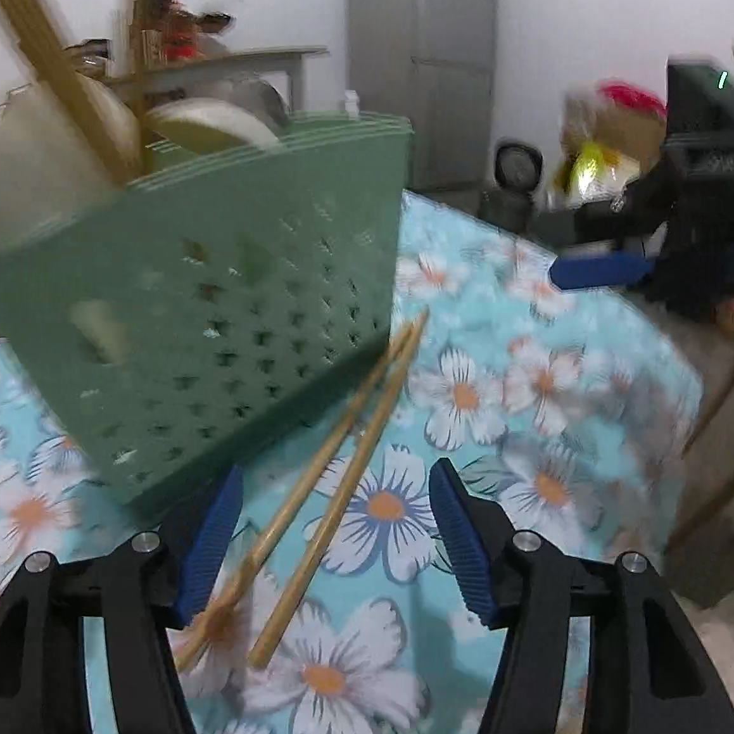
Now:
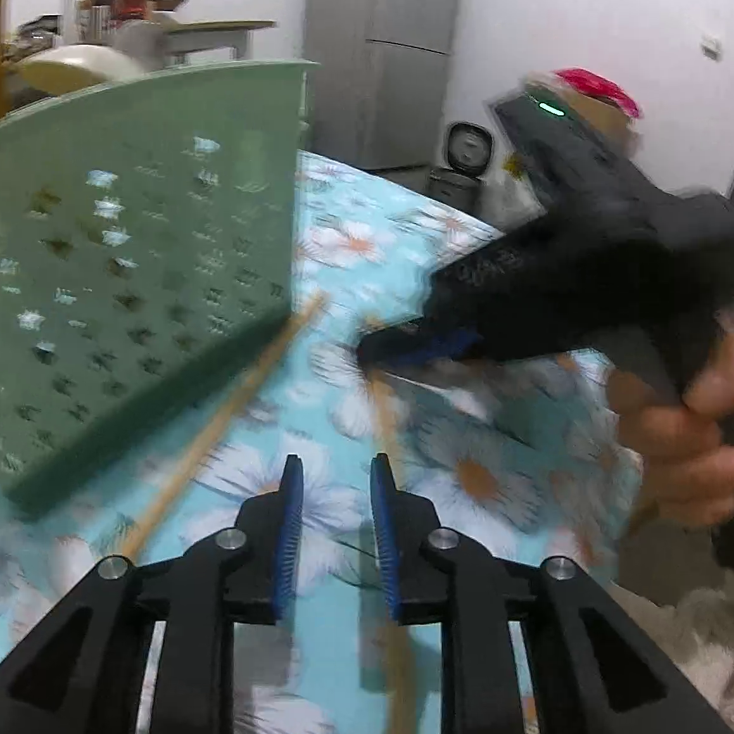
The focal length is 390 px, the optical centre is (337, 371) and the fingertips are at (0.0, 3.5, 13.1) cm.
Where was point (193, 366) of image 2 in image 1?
[305, 390]
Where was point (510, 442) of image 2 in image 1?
[578, 453]
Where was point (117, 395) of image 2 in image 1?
[242, 416]
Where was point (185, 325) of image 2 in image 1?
[302, 356]
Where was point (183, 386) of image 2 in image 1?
[294, 407]
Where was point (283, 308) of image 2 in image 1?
[380, 339]
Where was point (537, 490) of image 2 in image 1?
[599, 495]
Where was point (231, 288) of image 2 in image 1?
[341, 323]
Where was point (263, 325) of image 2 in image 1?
[363, 354]
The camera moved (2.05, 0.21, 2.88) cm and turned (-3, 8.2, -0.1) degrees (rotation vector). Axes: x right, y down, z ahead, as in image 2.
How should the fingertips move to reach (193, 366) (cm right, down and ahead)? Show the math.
In image 1: (305, 390)
Lens distortion: too large to triangulate
Depth by eye: about 16.7 cm
Right of the camera: about -6.5 cm
Down from the camera: about -0.2 cm
Offset = (right, down, depth) - fingertips = (-6.5, -0.2, 16.7) - (0.0, 3.5, 13.1) = (-6.5, -3.7, 3.6) cm
Between the fingers? no
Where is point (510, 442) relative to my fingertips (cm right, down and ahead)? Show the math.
In image 1: (578, 453)
Lens distortion: too large to triangulate
Depth by eye: about 16.9 cm
Right of the camera: about 8.1 cm
Down from the camera: about 3.4 cm
Offset = (right, down, depth) - fingertips = (8.1, 3.4, 16.9) - (0.0, 3.5, 13.1) = (8.1, -0.1, 3.8) cm
Between the fingers? no
